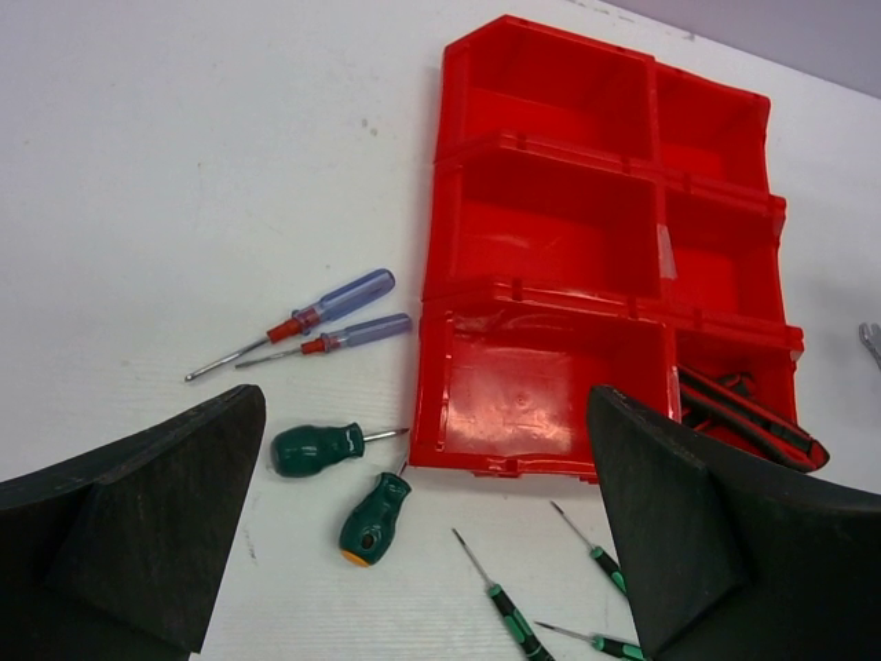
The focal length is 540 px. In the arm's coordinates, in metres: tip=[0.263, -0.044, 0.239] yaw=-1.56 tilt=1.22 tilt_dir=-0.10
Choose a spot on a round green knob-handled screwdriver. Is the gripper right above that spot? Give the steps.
Round green knob-handled screwdriver: pixel (368, 529)
Going straight down, the gripper lands at: (336, 465)
Gap right in the image ≈ 0.021 m
Gap up in the image ≈ -0.039 m
Image right, in the arm's axes = (cos(yaw), sin(yaw)) = (cos(-1.56), sin(-1.56)) = (0.011, -1.000)
Image up, in the arm's axes = (-sin(yaw), cos(yaw)) = (1.000, 0.011)
Move = gap right · image right + gap up · image up = 0.021 · (0.011, -1.000) + (-0.039) · (1.000, 0.011) = (-0.039, -0.021) m
Goal = tip + move = (0.263, -0.044) + (-0.039, -0.021) = (0.224, -0.065) m
Length of the move = √((-0.039)² + (-0.021)²) = 0.044 m
Lined up (within 0.02 m)? 0.044 ≥ 0.02, so no
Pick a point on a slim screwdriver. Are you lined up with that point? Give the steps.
Slim screwdriver: pixel (600, 641)
Going straight down, the gripper lands at: (336, 465)
Gap right in the image ≈ 0.199 m
Gap up in the image ≈ -0.119 m
Image right, in the arm's axes = (cos(yaw), sin(yaw)) = (cos(-1.56), sin(-1.56)) = (0.011, -1.000)
Image up, in the arm's axes = (-sin(yaw), cos(yaw)) = (1.000, 0.011)
Move = gap right · image right + gap up · image up = 0.199 · (0.011, -1.000) + (-0.119) · (1.000, 0.011) = (-0.117, -0.200) m
Goal = tip + move = (0.263, -0.044) + (-0.117, -0.200) = (0.146, -0.244) m
Length of the move = √((-0.117)² + (-0.200)²) = 0.232 m
Lined up (within 0.02 m)? 0.232 ≥ 0.02, so no
